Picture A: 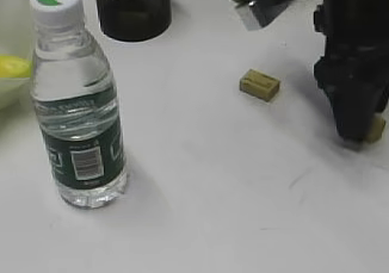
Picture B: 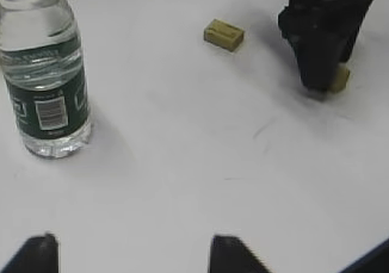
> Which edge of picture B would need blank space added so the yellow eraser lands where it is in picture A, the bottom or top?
top
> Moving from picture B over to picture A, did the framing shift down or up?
up
